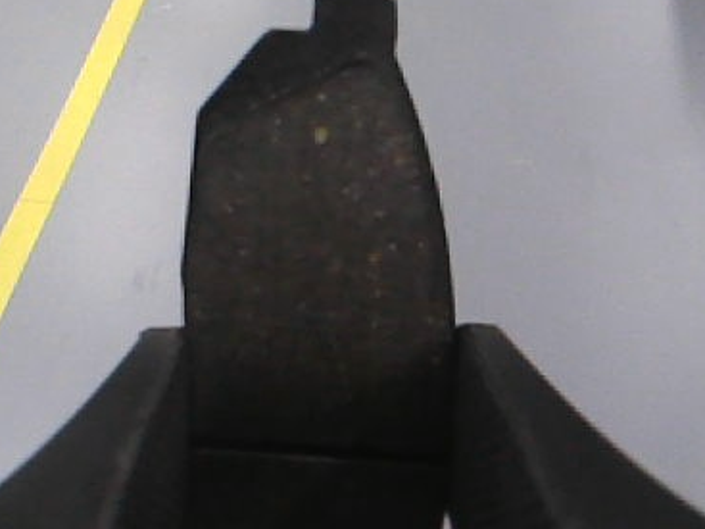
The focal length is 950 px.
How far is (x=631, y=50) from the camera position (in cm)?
165.0

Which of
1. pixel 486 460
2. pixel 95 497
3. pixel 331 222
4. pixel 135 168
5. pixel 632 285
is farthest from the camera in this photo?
pixel 135 168

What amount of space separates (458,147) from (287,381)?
4.614ft

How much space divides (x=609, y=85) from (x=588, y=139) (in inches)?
5.58

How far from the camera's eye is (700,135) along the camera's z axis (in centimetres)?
152.7

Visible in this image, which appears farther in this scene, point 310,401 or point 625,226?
point 625,226

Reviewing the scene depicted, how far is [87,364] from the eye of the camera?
4.112ft

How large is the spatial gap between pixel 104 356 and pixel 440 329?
3.908 ft

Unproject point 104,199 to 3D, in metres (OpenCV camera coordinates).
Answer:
(-0.376, -0.099, 1.428)

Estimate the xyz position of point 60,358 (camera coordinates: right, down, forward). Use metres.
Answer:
(-0.383, 0.123, 1.257)

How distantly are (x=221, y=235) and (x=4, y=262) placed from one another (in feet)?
4.319

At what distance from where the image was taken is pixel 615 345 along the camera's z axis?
4.220 feet

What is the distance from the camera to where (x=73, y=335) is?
4.199 feet

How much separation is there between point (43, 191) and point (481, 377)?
4.661ft

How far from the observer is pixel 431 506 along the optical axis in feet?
0.423

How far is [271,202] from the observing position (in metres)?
0.124

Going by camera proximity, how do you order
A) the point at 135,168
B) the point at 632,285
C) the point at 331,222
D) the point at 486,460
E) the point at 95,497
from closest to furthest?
the point at 95,497 → the point at 486,460 → the point at 331,222 → the point at 632,285 → the point at 135,168

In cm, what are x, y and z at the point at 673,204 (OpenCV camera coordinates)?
(47.7, -9.0, 143.6)

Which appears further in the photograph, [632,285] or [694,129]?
[694,129]

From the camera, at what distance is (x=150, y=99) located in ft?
5.128

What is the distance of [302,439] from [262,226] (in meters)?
0.027

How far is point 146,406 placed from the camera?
0.098 m
